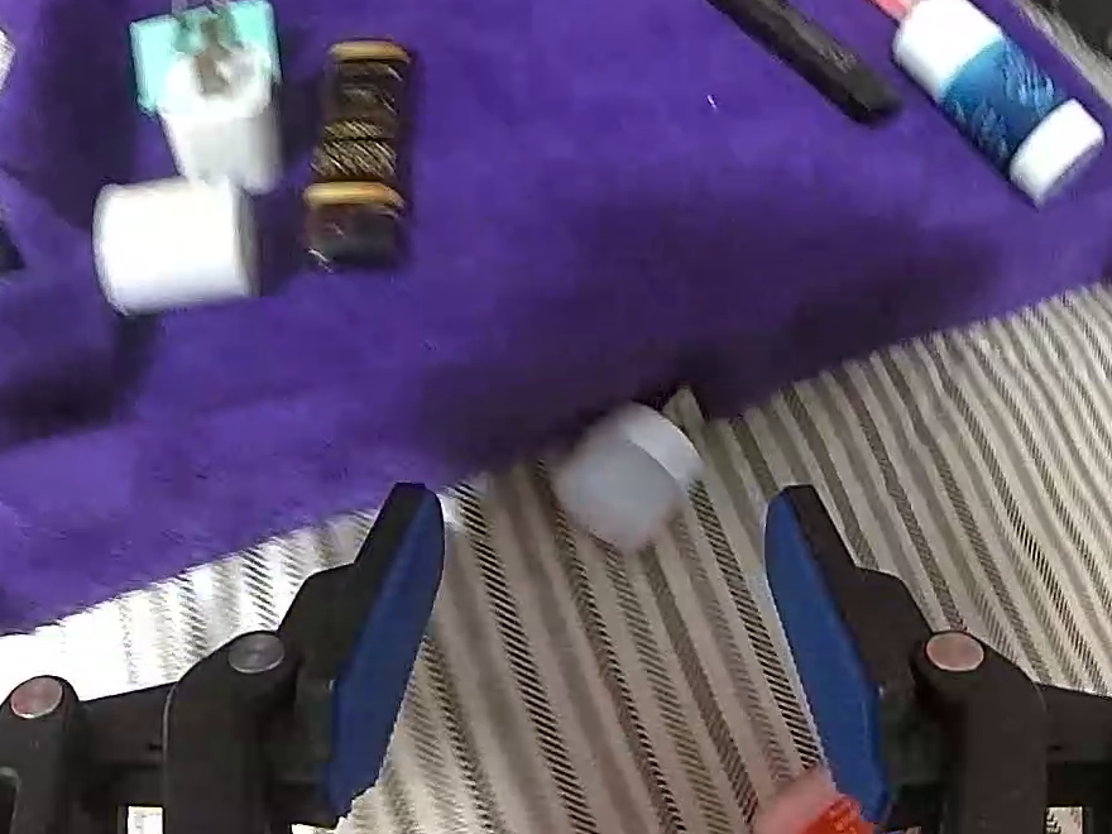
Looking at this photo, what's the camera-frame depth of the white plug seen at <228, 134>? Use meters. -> Depth: 0.164 m.
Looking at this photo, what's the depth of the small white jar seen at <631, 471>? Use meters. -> Depth: 0.143 m.
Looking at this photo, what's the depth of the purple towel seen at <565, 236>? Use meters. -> Depth: 0.193 m.
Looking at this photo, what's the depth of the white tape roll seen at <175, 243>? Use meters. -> Depth: 0.144 m.
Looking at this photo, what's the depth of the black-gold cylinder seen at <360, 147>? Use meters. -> Depth: 0.184 m.
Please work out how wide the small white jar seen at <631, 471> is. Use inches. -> I'd estimate 1.1 in.
